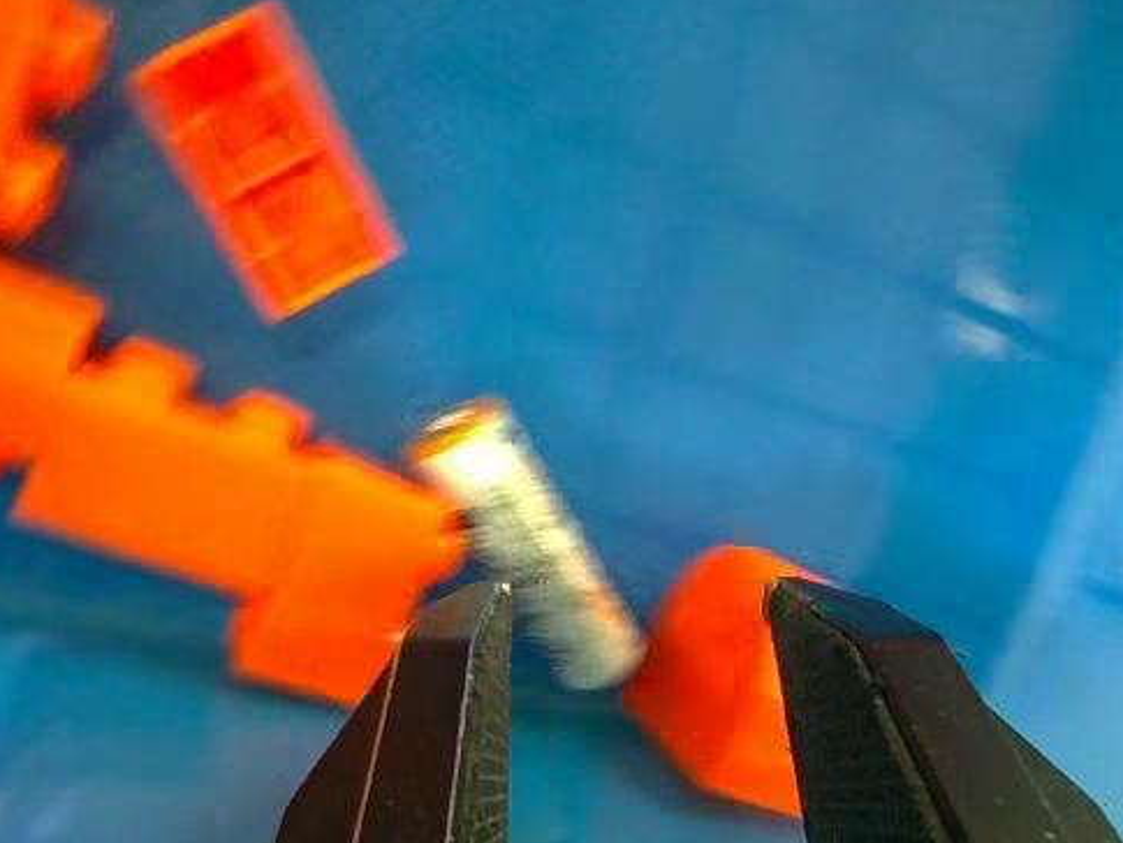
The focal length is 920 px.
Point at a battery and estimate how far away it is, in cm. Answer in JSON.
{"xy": [473, 452], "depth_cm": 12.6}
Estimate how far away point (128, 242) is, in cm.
11.0
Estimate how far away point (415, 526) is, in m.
0.119
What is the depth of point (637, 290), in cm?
13.6
